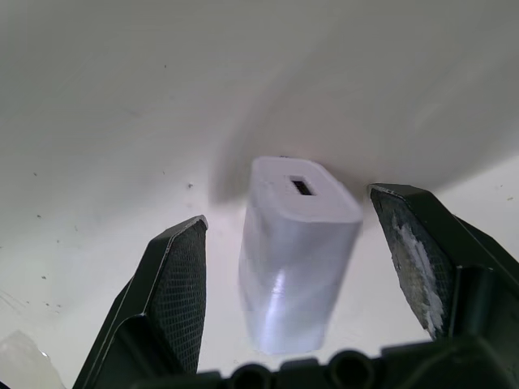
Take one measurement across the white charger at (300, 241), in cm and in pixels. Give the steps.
Actual span: about 5.8 cm
Opposite edges: (285, 354), (311, 161)
Span in pixels = sqrt((311 - 285)^2 + (354 - 161)^2) = 195 px
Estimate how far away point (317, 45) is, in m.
0.087
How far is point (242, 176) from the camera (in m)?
0.111
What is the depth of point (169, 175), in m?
0.115
